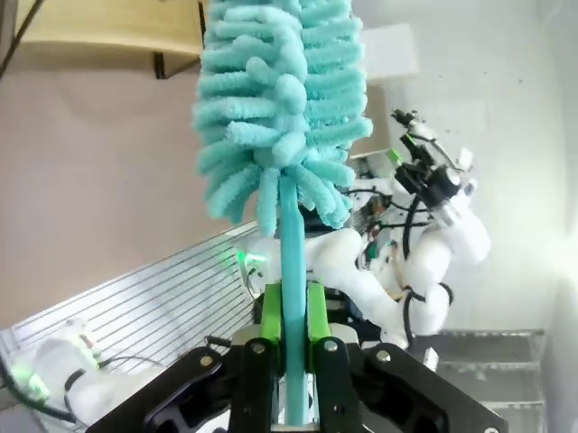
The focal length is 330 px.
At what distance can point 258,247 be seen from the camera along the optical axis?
1.164 metres

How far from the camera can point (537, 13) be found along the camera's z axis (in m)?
2.104

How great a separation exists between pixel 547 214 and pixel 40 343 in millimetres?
3955

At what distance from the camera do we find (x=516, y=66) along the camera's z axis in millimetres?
2464

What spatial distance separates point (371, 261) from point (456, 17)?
265.7 centimetres

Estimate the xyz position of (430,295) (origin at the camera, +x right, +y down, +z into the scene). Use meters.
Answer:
(0.348, 0.183, 0.751)

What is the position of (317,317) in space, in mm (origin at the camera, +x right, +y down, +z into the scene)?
(10, 36, 121)

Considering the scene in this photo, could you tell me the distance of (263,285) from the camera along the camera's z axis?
1.183 meters

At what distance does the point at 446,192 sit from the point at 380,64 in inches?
75.42

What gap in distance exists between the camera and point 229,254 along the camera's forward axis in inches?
43.86

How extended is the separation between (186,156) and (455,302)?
3717 millimetres

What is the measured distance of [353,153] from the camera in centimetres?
204.2

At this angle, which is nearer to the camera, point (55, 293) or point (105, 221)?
point (55, 293)

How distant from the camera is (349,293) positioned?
101.8 centimetres

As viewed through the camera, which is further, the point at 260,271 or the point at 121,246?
the point at 260,271

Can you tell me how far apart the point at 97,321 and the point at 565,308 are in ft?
12.237

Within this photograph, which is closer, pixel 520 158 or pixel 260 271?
pixel 260 271

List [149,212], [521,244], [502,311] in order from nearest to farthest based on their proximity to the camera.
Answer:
1. [149,212]
2. [521,244]
3. [502,311]

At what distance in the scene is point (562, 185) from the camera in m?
2.552

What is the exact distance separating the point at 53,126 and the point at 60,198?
0.135 metres

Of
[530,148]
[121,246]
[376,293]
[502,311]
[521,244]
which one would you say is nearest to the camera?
[121,246]

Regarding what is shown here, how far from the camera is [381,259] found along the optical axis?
2.454 metres

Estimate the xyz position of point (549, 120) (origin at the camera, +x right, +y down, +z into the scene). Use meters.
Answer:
(2.620, -1.027, 2.453)
